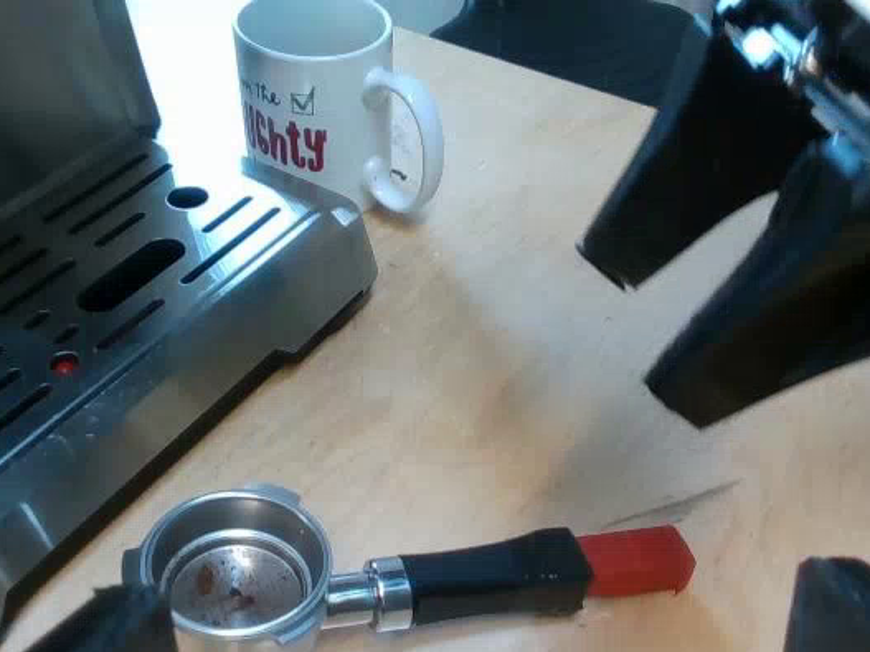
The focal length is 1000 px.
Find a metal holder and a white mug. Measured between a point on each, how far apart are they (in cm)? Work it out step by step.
Metal holder: at (241, 578), depth ≈ 33.7 cm
White mug: at (327, 99), depth ≈ 50.3 cm
Difference across the image ≈ 21.4 cm
Depth difference = 50.3 - 33.7 = 16.6 cm
Total distance = √(difference across the image² + depth difference²) = √(21.4² + 16.6²) = 27.1 cm
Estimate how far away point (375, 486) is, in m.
0.43
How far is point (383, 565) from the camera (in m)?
0.35
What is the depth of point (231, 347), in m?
0.42
